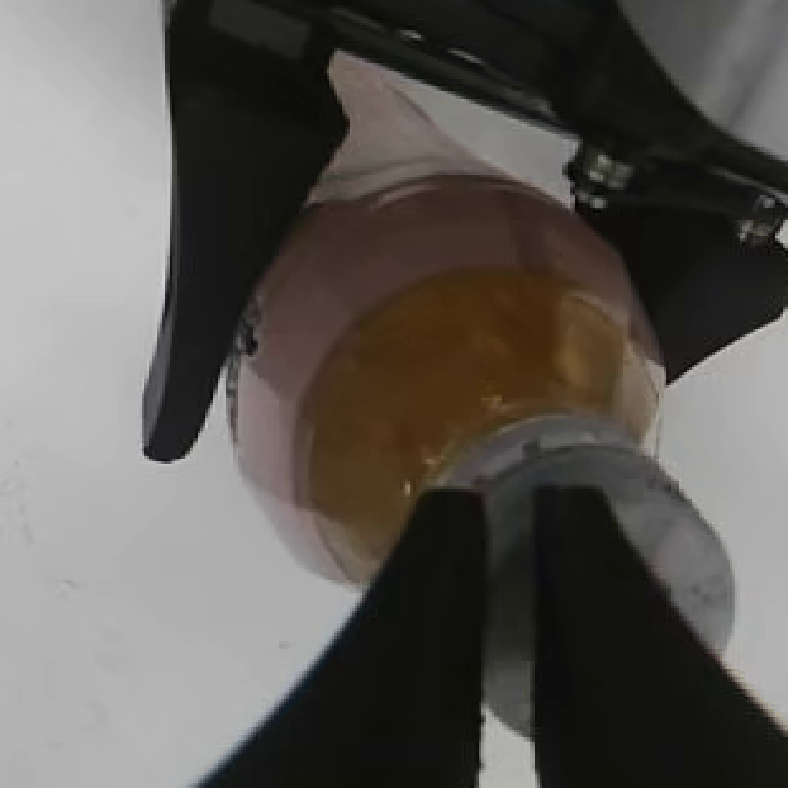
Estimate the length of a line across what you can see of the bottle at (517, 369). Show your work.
Actual size ≈ 5.6 cm
Edges: (350, 582), (612, 249)
Apparent size = √((612 − 350)² + (582 − 249)²) = 424 px
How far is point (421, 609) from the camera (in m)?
0.094
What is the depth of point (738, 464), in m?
0.379
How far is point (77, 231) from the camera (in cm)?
31.1
